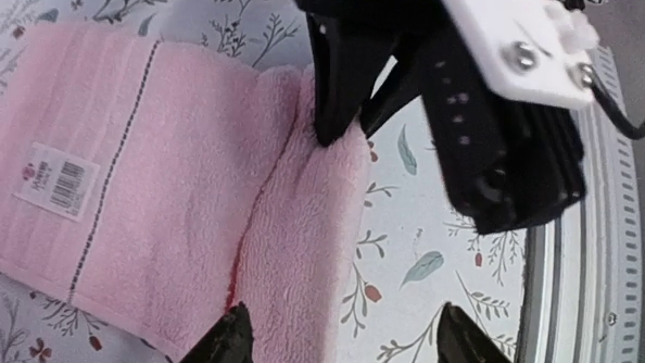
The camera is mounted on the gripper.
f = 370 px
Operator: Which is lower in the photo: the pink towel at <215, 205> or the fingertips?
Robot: The fingertips.
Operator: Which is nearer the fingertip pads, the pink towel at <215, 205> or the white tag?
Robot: The pink towel.
